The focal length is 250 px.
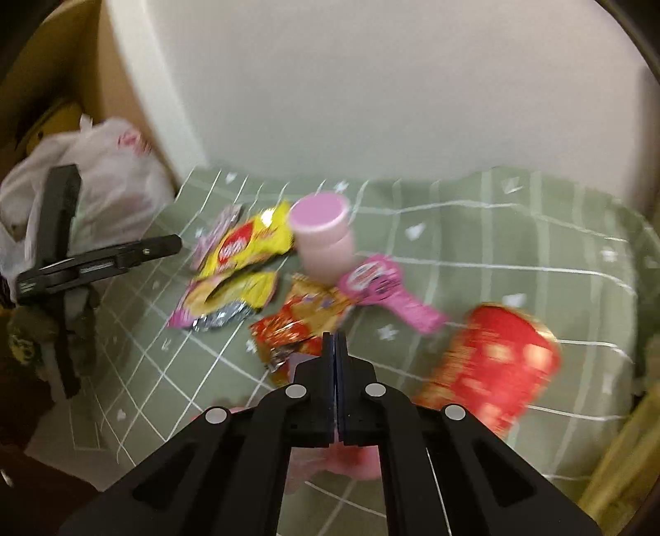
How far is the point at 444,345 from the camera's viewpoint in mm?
170

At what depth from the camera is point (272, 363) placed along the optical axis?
0.597 feet

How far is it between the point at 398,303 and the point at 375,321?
0.024 meters

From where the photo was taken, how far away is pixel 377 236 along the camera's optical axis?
0.788 feet

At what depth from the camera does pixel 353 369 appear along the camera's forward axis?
93 millimetres

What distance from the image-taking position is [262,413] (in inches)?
2.58

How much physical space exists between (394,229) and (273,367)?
0.163 metres

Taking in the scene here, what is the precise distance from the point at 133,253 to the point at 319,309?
15.8 cm

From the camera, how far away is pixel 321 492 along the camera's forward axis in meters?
0.121

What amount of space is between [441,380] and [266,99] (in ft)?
1.026

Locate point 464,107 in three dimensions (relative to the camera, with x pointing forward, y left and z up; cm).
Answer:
(16.0, -11.5, 14.5)

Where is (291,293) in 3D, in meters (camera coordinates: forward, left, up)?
(0.201, 0.031, -0.013)

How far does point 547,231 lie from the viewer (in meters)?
0.136

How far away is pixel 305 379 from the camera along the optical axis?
0.289 ft

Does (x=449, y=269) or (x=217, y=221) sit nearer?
(x=449, y=269)

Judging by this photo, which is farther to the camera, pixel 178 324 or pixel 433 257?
pixel 178 324

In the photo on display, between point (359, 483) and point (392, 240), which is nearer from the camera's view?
point (359, 483)

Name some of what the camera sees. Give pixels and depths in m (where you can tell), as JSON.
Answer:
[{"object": "red paper cup", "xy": [494, 363], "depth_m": 0.099}, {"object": "pink hairdryer-shaped pack", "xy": [383, 289], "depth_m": 0.197}, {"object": "torn yellow packet", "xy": [234, 292], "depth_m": 0.224}, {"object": "pink-lidded cup", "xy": [324, 236], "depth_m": 0.189}, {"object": "red-and-gold wrapper", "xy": [300, 322], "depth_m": 0.186}, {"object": "thin pale lilac wrapper", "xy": [294, 358]}]
